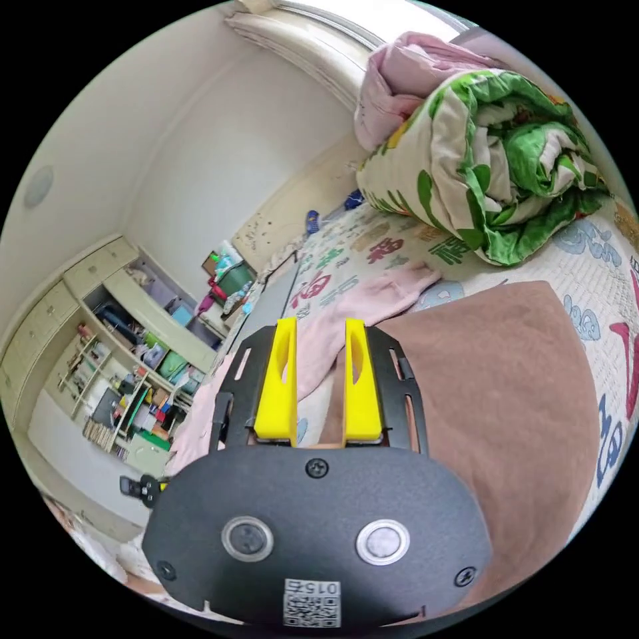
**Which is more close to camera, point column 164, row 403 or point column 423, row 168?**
Point column 423, row 168.

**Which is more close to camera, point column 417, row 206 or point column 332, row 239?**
Point column 417, row 206.

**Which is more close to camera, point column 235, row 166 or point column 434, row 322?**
Point column 434, row 322.

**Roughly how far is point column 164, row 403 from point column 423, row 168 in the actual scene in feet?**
About 11.6 feet.

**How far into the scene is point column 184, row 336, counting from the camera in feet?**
About 9.5 feet.

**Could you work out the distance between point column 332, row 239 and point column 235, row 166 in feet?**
About 6.5 feet.

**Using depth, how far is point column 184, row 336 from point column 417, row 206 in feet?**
About 12.1 feet.

